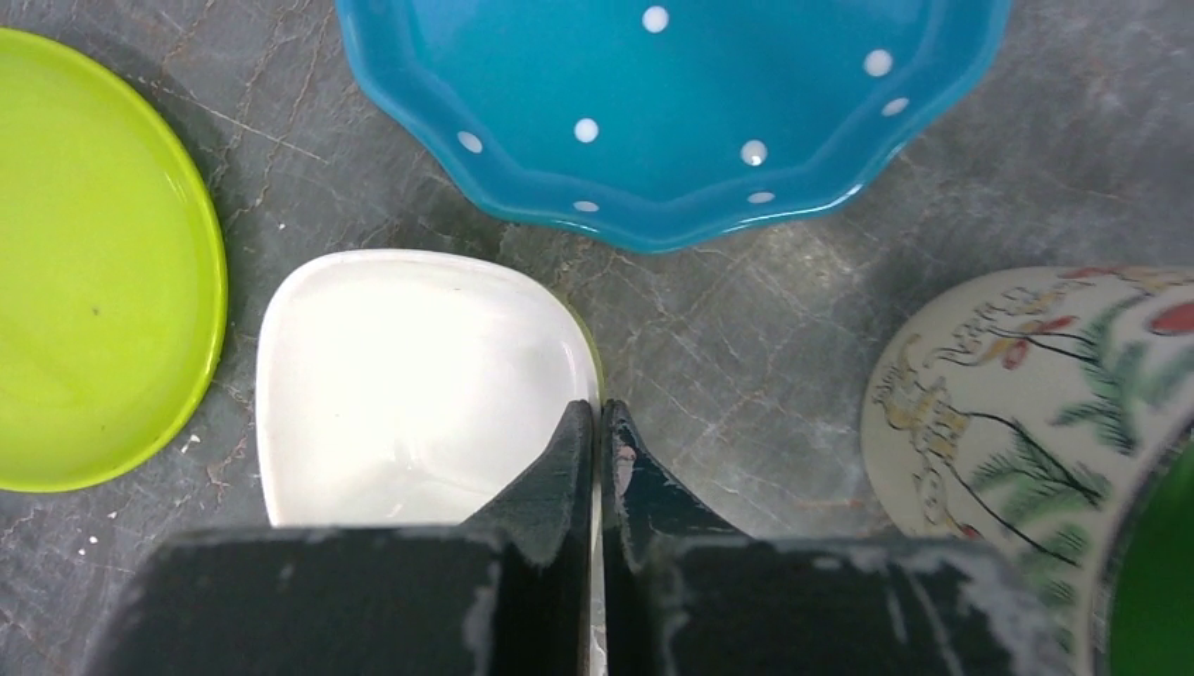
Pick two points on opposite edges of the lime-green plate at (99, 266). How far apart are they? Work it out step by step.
True size: about 13.1 cm
Opposite edges: (114, 73), (114, 478)
Size in pixels = 478 - 73 = 405 px
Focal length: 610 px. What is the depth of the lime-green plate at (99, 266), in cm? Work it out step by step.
Depth = focal length * true size / size in pixels = 610 * 13.1 / 405 = 19.7 cm
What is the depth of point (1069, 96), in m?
0.181
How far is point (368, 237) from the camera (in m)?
0.205
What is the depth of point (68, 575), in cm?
23.3
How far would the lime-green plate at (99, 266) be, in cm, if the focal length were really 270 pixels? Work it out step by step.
Depth = focal length * true size / size in pixels = 270 * 13.1 / 405 = 8.7 cm
